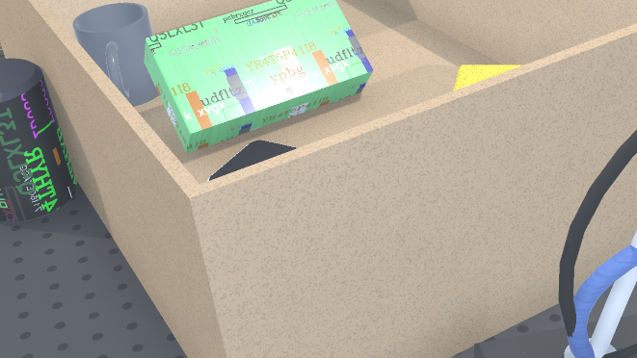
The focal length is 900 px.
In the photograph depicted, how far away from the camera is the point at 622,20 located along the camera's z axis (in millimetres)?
679

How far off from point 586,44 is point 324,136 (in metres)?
0.319

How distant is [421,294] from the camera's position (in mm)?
496

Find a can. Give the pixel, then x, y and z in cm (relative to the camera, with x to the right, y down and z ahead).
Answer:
(11,140), at (-22.5, -2.8, 66.7)

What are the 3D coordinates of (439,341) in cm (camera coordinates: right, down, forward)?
(7.1, 9.4, 52.1)

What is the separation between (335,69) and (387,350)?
1.108 feet

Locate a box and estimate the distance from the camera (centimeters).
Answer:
[255,66], 76.4 centimeters

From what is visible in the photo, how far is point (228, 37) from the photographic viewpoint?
0.770m

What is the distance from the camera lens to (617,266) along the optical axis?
1.421ft

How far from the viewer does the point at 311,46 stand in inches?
30.86

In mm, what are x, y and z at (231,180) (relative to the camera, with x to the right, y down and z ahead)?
(-39, 1, 404)

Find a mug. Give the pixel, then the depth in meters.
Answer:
(119,46), 0.818 meters

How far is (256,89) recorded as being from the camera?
2.483ft

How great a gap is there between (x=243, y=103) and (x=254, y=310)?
33.4 centimetres

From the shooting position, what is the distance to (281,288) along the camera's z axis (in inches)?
17.49

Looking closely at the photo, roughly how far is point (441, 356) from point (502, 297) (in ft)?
0.165

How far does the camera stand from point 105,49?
0.818 meters
